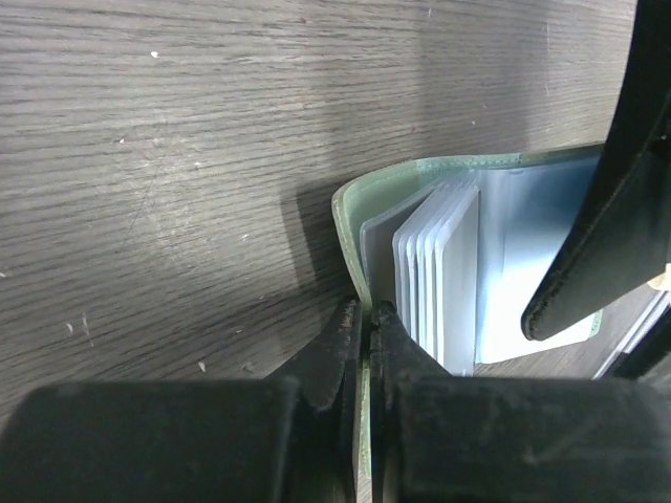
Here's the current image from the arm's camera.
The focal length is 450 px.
Question: Distance from camera: which is greater, point x=532, y=167 or point x=319, y=70?
Answer: Point x=532, y=167

Question: Distance from camera: which is greater, point x=609, y=53 or point x=118, y=196?
Answer: Point x=609, y=53

Question: Distance from camera: which is greater, point x=392, y=232 or point x=447, y=48?
Answer: Point x=447, y=48

Question: How far apart, point to point, are point x=118, y=196 and point x=447, y=48, in millimeters?
Answer: 134 mm

